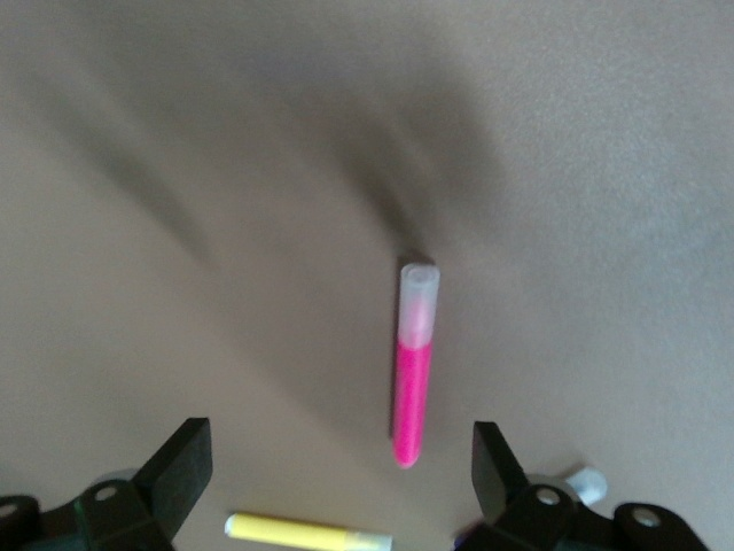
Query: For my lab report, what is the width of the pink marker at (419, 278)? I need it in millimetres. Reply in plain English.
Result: My estimate is 15 millimetres.
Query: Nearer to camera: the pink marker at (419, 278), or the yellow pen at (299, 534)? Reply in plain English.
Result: The pink marker is closest.
